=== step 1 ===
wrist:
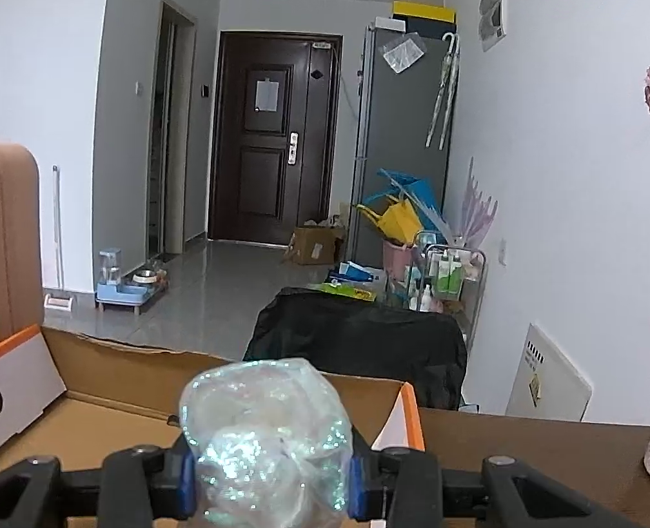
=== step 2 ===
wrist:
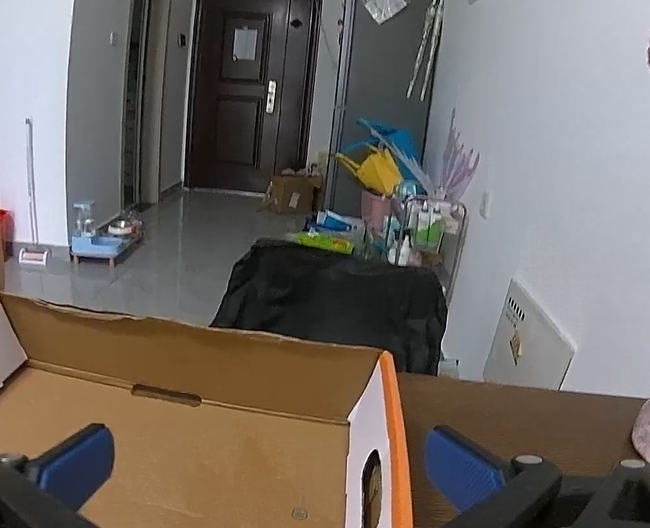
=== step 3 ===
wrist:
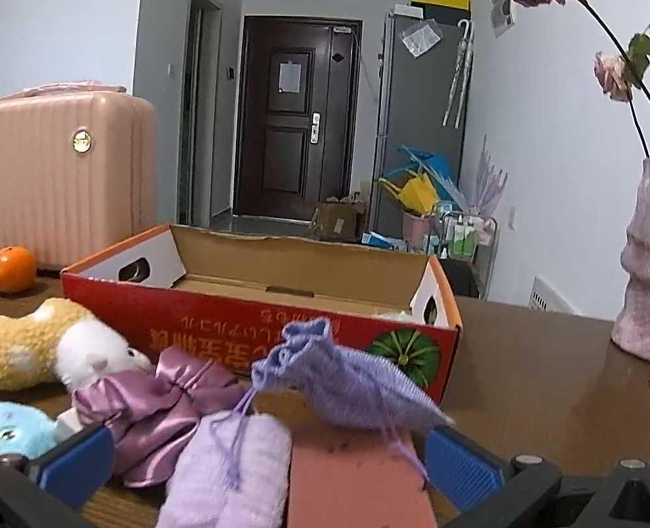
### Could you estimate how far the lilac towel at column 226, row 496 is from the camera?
0.6 feet.

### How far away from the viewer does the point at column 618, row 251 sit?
3.2 feet.

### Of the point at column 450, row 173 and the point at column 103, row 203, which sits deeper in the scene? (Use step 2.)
The point at column 103, row 203.

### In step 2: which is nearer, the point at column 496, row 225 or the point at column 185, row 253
The point at column 496, row 225.

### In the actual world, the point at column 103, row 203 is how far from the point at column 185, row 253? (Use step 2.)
2.3 feet.

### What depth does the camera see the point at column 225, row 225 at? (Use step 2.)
11.8 feet.

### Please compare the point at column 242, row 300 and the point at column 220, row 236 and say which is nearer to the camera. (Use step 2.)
The point at column 242, row 300.

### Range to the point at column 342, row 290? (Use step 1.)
8.6 feet.

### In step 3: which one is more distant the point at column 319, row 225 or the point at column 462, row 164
The point at column 319, row 225.

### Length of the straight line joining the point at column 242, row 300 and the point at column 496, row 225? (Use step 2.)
3.0 feet.

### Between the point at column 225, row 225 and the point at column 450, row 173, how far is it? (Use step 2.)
6.5 feet.

